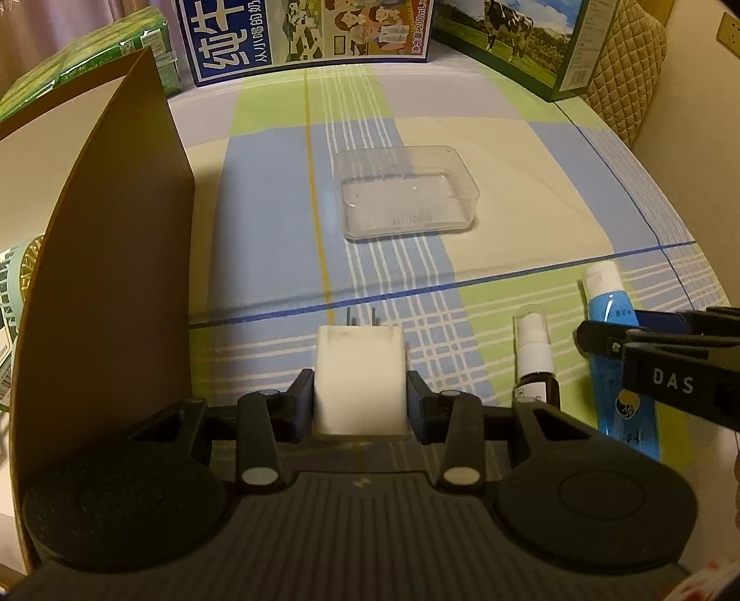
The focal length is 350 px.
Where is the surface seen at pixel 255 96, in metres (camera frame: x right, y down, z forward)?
(-0.113, -0.208, 0.298)

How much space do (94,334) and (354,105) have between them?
0.291m

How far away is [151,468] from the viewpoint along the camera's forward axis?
0.183ft

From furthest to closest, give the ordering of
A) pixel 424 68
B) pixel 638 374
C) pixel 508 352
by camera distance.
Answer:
pixel 424 68 → pixel 508 352 → pixel 638 374

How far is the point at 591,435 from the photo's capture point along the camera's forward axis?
6.7 cm

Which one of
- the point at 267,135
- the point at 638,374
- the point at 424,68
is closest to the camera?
the point at 638,374

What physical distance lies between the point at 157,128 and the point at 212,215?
0.253ft

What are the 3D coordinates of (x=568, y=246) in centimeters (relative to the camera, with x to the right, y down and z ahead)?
(14.7, -3.8, 21.7)

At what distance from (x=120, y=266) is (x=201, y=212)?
12.2cm

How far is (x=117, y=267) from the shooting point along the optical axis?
0.348ft

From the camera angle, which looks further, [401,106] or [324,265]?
[401,106]

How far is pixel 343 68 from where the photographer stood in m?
0.332

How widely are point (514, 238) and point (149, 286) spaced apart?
0.220 meters

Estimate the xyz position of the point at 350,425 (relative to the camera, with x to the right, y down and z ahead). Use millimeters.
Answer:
(-6, 48, 123)

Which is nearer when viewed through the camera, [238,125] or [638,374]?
[638,374]

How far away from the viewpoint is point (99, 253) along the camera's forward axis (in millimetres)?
93

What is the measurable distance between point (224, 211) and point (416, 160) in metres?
0.147

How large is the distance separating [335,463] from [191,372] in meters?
0.090

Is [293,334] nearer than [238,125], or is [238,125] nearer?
[293,334]

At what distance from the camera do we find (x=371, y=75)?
32.3 centimetres

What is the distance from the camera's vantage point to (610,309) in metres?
0.165

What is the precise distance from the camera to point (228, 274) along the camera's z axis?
19.5cm

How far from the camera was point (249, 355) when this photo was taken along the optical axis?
0.172 meters
